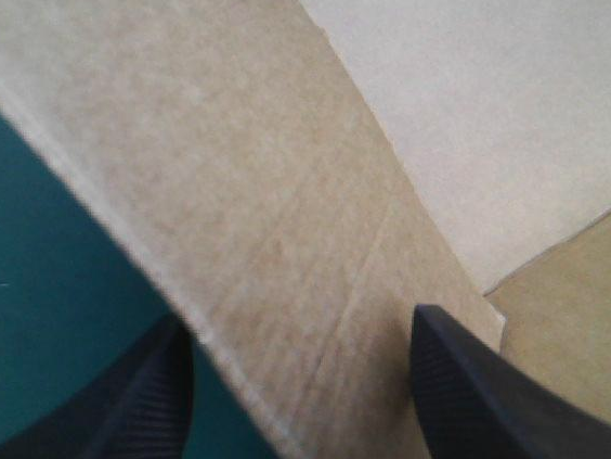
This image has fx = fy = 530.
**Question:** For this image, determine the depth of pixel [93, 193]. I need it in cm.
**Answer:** 7.6 centimeters

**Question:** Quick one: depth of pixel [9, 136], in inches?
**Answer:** 6.5 inches

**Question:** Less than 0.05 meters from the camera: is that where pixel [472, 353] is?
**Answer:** no

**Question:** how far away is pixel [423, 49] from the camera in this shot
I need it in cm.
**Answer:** 17.7 centimeters

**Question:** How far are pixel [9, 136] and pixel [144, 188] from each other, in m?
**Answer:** 0.106 meters

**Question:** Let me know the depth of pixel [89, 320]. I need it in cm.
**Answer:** 18.9 centimeters

